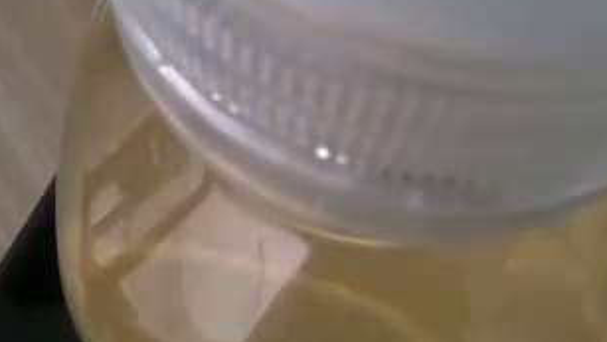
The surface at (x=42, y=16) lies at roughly 410 mm from the camera.
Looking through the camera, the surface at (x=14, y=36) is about 393 mm away.
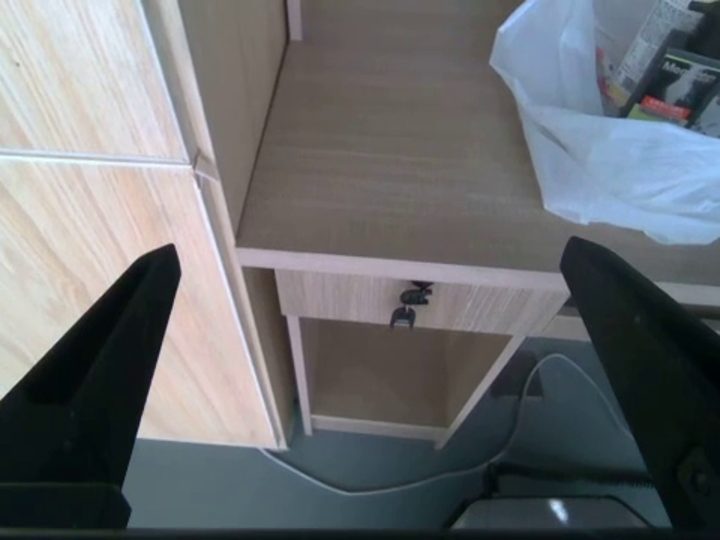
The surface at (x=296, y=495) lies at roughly 949 mm from the camera.
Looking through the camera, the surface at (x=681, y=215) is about 411 mm away.
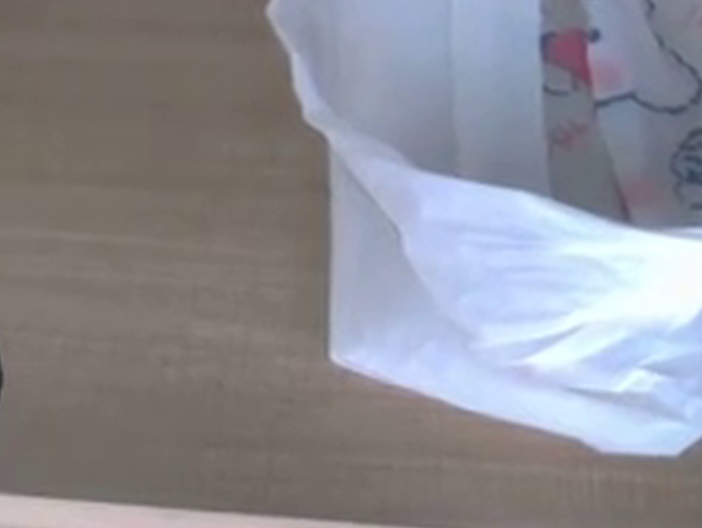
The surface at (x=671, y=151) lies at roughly 500 mm from the camera.
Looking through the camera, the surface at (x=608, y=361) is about 352 mm away.
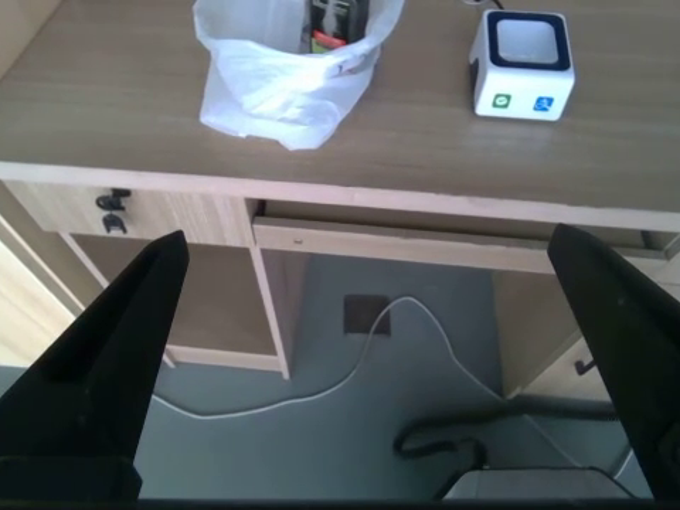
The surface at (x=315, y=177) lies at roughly 471 mm from the camera.
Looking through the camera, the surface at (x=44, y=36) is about 601 mm away.
